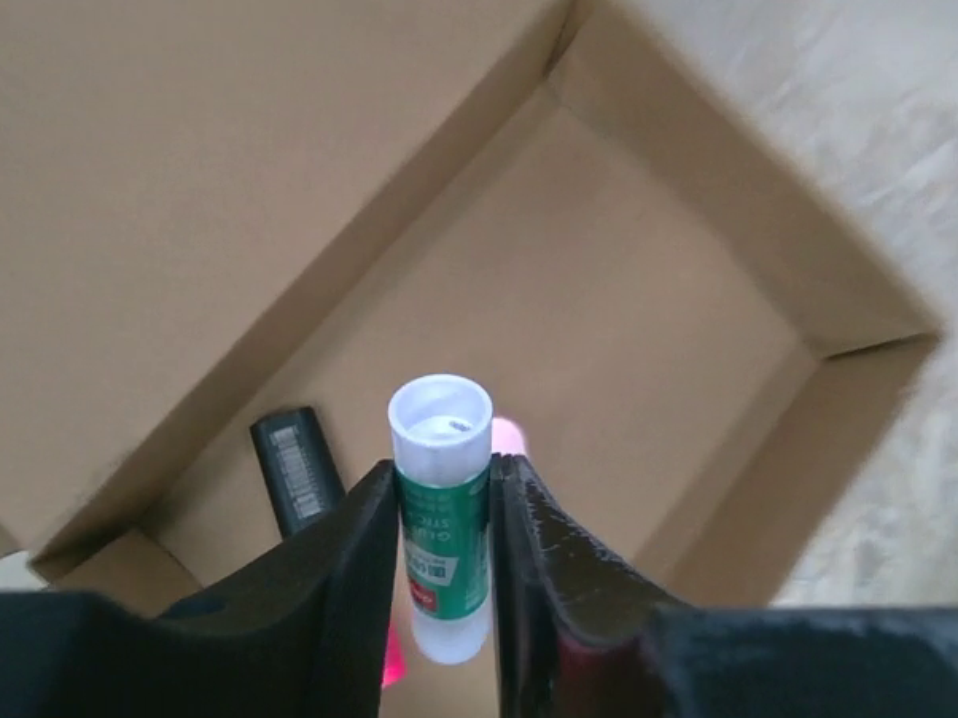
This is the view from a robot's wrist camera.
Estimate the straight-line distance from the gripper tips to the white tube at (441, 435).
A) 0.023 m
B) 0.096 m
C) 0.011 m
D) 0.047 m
A) 0.023 m
